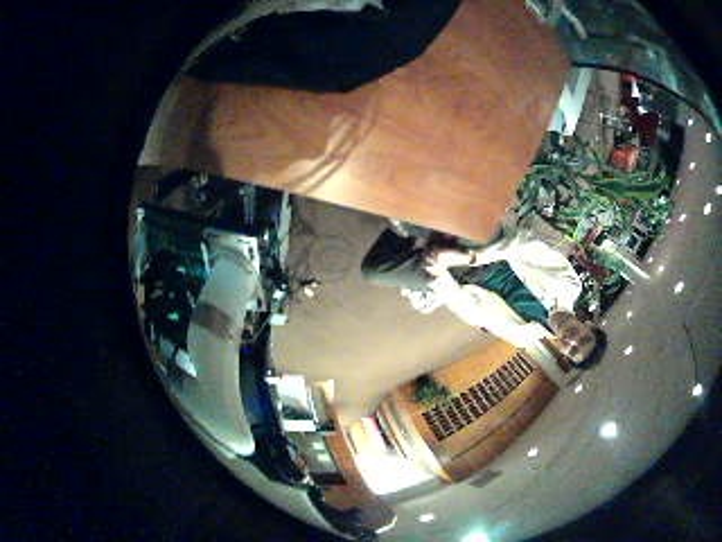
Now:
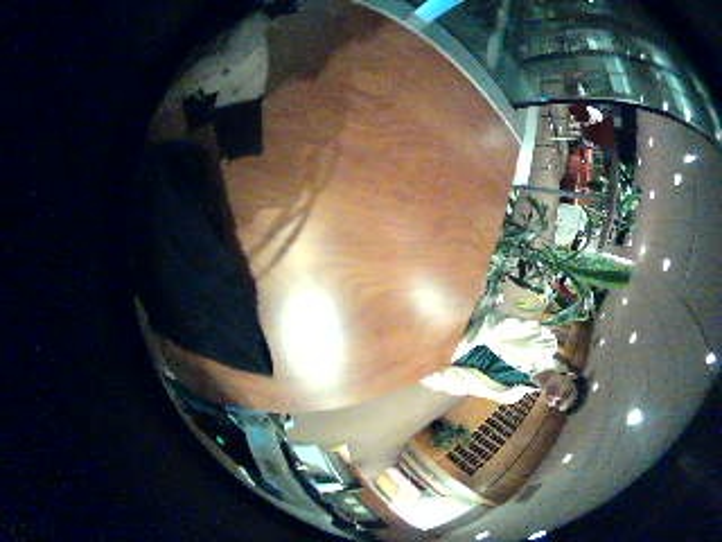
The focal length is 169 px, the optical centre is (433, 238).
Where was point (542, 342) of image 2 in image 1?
[568, 277]
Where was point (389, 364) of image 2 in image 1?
[448, 165]
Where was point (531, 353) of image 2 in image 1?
[556, 286]
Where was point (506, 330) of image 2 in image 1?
[533, 254]
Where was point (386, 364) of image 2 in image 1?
[447, 164]
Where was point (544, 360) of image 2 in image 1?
[566, 300]
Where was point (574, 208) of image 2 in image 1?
[606, 202]
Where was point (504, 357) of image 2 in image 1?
[528, 284]
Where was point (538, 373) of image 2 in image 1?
[557, 313]
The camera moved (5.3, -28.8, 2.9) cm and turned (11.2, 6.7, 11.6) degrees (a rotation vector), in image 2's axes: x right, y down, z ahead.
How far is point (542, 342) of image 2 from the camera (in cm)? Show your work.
Match in image 1: (568, 277)
Lens distortion: too large to triangulate
Depth ≈ 59.5 cm
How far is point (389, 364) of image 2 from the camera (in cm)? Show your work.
Match in image 1: (448, 165)
Lens distortion: too large to triangulate
Depth ≈ 25.1 cm
